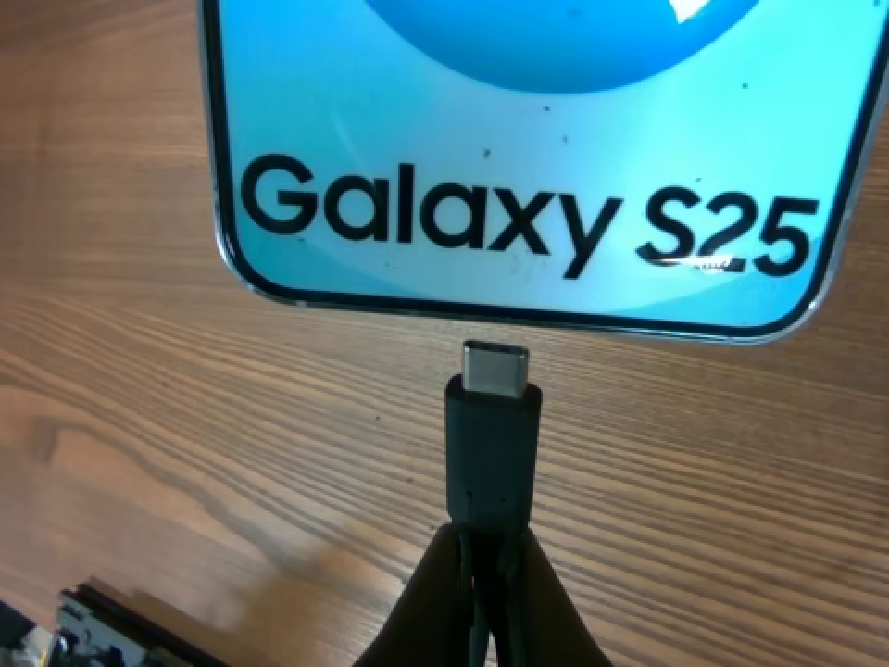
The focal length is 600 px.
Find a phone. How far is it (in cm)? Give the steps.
Position in the image: (573, 163)
Edge pixels: (213, 171), (862, 171)
Apparent size = 862 - 213 = 649 px
Actual size ≈ 6.6 cm
Distance = focal length · actual size / apparent size = 600 · 6.6 / 649 = 6.1 cm
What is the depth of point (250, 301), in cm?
42.2
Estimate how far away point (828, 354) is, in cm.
26.7
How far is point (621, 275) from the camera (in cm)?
6.3
